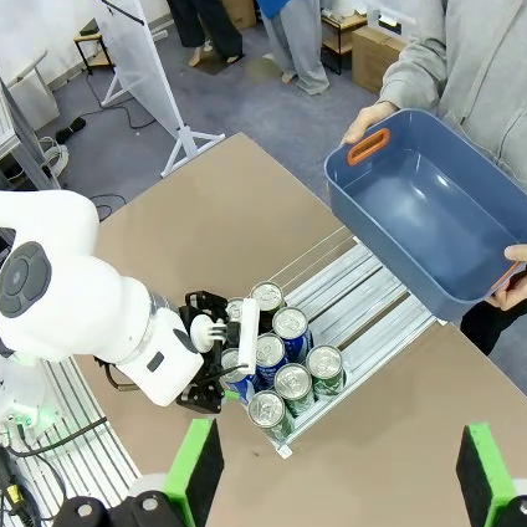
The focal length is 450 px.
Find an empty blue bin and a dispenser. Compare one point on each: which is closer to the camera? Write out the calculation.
Empty blue bin: at (438, 219), depth ≈ 65.1 cm
Dispenser: at (349, 293), depth ≈ 81.5 cm
Comparison: 65.1 < 81.5
Answer: empty blue bin
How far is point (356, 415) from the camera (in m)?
0.726
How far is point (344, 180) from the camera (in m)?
0.641
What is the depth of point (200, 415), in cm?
73.0
